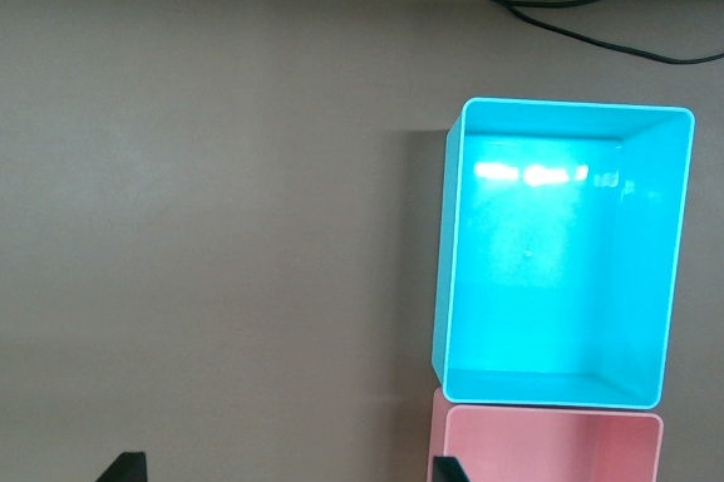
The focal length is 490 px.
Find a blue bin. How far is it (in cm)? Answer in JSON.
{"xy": [564, 193], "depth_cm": 60.2}
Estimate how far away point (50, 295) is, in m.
0.612
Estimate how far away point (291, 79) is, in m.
0.586
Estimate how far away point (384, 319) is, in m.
0.617
